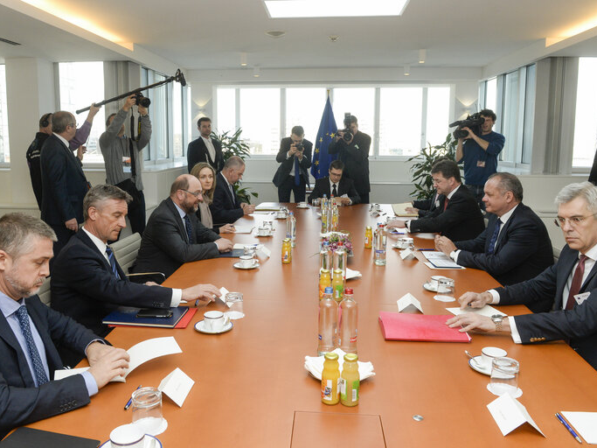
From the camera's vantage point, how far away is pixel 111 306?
265 cm

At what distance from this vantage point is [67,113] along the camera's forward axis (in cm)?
474

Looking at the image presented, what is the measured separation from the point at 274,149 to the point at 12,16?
635 cm

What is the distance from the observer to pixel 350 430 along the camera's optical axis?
4.62ft

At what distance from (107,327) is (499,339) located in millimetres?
1883

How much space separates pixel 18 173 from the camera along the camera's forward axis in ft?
22.3

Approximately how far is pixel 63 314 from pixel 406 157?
8.87m

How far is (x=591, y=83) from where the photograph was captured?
24.3ft

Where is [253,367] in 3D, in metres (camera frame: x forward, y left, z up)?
(1.79, 0.15, -0.49)

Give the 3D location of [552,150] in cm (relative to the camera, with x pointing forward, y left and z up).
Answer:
(726, -360, 103)

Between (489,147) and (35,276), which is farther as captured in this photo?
(489,147)

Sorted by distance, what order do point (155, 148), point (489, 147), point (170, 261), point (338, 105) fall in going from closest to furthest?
point (170, 261) → point (489, 147) → point (155, 148) → point (338, 105)

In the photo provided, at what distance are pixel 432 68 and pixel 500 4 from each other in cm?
446

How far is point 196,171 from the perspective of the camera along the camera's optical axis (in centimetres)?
461

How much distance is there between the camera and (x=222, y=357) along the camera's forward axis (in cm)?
186

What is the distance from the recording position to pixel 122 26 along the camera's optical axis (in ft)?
19.9

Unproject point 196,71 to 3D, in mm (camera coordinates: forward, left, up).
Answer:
(9883, 1945, 2903)

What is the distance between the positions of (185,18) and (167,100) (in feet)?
12.0

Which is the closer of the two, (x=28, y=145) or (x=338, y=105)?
(x=28, y=145)

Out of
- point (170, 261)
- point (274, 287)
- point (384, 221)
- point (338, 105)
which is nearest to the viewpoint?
point (274, 287)

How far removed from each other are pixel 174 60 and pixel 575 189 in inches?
304

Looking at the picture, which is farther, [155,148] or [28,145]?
[155,148]

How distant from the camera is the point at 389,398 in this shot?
158 cm
